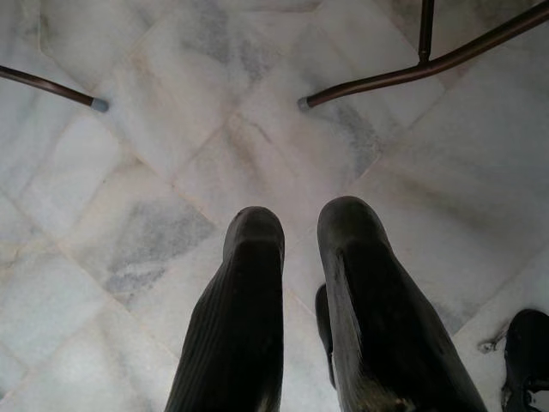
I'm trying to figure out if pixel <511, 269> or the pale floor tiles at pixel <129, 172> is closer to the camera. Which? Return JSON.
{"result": "pixel <511, 269>"}
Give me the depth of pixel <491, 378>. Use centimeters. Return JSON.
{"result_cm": 60.4}
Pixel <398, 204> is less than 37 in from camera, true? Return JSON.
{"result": true}
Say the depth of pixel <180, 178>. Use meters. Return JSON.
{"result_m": 0.698}
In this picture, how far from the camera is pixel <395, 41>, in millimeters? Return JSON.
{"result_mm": 677}
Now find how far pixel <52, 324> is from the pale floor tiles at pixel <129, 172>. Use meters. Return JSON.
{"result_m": 0.344}
